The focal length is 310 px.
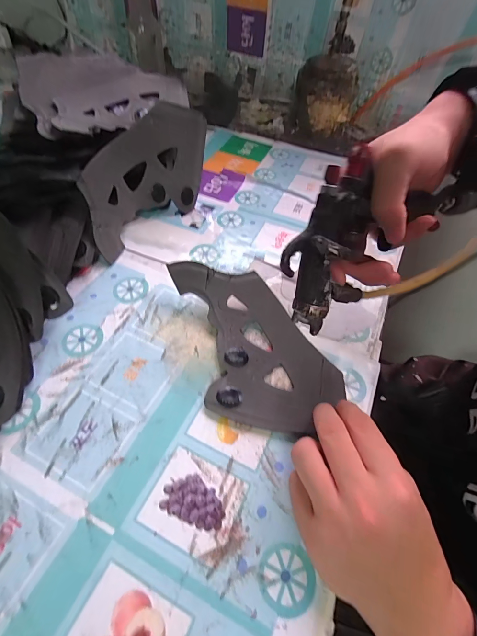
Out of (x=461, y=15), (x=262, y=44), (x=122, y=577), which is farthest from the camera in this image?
(x=262, y=44)

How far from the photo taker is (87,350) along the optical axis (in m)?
0.317

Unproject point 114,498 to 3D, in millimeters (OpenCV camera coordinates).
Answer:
(-96, 141, 242)

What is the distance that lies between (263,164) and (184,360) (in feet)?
1.370

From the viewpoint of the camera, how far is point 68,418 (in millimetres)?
276

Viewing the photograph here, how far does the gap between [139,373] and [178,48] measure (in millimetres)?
819

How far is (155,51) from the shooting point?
2.196ft

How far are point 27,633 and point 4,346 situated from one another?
206mm

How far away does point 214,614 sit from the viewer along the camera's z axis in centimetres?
20.5

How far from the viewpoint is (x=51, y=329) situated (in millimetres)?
328

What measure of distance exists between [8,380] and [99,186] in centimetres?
24.4

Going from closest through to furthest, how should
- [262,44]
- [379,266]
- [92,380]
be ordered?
[379,266] < [92,380] < [262,44]

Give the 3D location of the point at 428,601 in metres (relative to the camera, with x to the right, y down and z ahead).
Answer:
(0.120, 0.178, 0.195)

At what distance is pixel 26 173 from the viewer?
13.12 inches

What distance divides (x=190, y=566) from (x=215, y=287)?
24.2 centimetres

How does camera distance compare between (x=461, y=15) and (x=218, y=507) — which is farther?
(x=461, y=15)

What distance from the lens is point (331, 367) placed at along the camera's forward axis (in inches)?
12.59

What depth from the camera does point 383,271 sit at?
26.5cm

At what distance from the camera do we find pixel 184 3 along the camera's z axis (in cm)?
67.0

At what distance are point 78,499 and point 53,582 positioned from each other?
48 mm

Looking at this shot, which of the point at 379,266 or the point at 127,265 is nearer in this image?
the point at 379,266

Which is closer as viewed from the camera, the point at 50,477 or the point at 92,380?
the point at 50,477

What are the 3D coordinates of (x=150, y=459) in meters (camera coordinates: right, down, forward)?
(-0.074, 0.118, 0.260)
